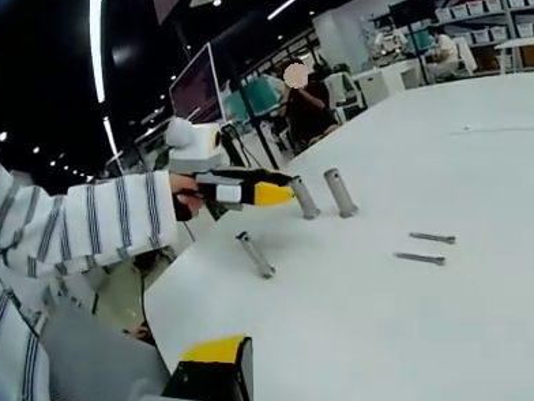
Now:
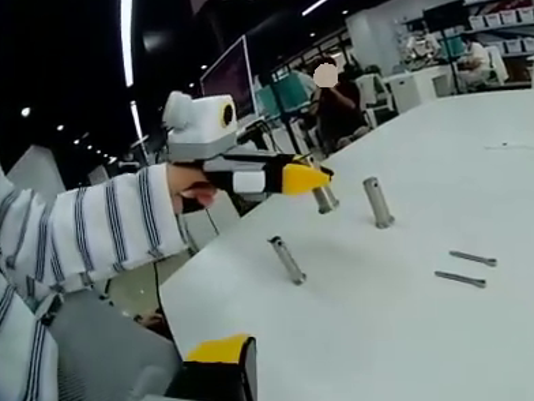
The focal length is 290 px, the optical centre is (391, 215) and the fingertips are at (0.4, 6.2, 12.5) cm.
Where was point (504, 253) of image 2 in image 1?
[464, 232]
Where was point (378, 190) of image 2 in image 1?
[339, 180]
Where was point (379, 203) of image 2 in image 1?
[341, 194]
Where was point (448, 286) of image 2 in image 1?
[409, 267]
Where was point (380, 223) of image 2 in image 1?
[344, 212]
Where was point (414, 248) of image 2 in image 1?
[376, 234]
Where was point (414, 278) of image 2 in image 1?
[376, 263]
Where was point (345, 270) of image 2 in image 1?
[311, 260]
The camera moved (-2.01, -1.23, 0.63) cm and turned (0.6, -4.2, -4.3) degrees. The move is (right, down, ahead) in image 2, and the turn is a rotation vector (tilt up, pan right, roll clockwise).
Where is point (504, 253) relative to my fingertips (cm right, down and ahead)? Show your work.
In image 1: (464, 232)
Lens distortion: too large to triangulate
Estimated depth ≈ 26.8 cm
Right of the camera ≈ 11.1 cm
Down from the camera ≈ 3.7 cm
From the fingertips = (right, down, depth) - fingertips = (11.1, 3.7, 26.8) - (0.4, 6.2, 12.5) = (10.7, -2.5, 14.3) cm
Between the fingers? no
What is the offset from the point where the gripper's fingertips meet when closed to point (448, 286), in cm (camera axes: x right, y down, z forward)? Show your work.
In image 1: (409, 267)
Lens distortion: too large to triangulate
Estimated depth ≈ 25.4 cm
Right of the camera ≈ 5.2 cm
Down from the camera ≈ 6.5 cm
From the fingertips = (right, down, depth) - fingertips = (5.2, 6.5, 25.4) - (0.4, 6.2, 12.5) = (4.8, 0.3, 12.9) cm
Between the fingers? no
